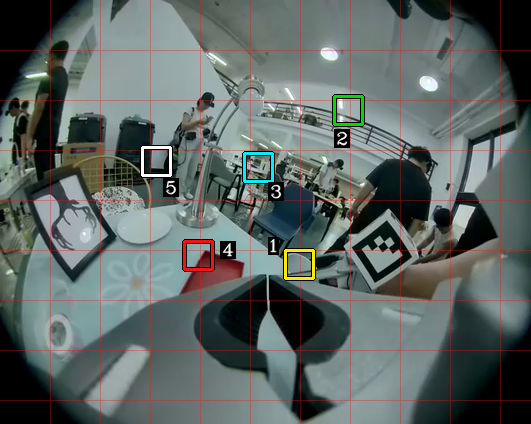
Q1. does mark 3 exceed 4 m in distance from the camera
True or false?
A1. False

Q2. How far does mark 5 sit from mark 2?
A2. Roughly 5.51 m

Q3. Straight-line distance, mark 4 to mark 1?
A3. Roughly 0.24 m

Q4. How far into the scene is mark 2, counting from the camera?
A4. Roughly 2.96 m

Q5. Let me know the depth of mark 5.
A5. Roughly 1.95 m

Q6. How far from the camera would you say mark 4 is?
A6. Roughly 0.27 m

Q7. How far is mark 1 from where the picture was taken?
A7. Roughly 0.25 m

